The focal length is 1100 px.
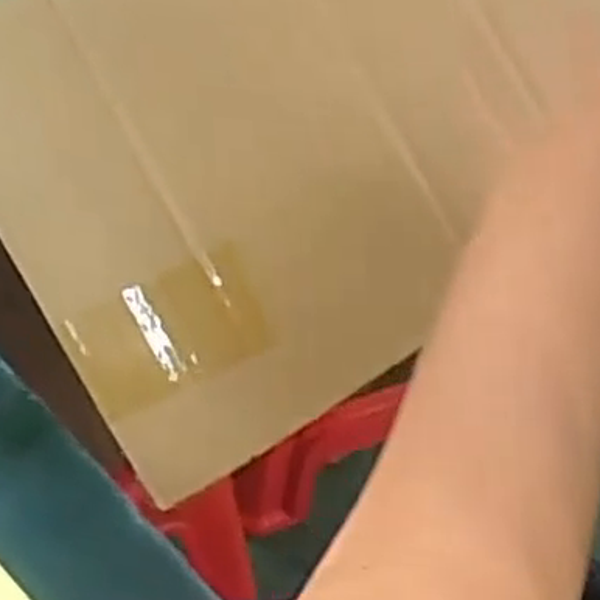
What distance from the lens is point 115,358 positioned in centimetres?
42.7

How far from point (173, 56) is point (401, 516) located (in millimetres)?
244

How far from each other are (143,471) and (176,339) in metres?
0.05

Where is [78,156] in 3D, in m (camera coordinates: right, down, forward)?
(-0.086, -0.056, 0.424)

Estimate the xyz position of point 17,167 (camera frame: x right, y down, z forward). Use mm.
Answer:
(-107, -51, 415)

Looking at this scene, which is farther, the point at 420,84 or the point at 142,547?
the point at 420,84

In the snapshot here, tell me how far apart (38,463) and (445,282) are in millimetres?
183

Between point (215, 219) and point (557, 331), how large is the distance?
0.17 meters

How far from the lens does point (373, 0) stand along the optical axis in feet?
1.59

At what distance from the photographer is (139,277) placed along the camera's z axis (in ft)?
1.41

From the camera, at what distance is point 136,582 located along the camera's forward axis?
38.9 cm

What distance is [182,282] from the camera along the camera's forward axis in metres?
0.43

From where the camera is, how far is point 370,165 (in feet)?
1.56

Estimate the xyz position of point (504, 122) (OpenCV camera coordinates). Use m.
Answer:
(0.090, -0.079, 0.497)

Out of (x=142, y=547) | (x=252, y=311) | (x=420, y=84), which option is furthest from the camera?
(x=420, y=84)

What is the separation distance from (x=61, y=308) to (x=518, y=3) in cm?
25.4

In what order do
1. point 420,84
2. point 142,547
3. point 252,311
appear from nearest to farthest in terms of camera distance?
point 142,547 → point 252,311 → point 420,84

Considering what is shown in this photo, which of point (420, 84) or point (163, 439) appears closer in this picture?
point (163, 439)

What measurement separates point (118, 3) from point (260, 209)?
9.9cm

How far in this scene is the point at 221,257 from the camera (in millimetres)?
439

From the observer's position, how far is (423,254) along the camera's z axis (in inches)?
18.51

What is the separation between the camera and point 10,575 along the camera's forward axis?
15.34 inches

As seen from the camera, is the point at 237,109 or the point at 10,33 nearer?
the point at 10,33
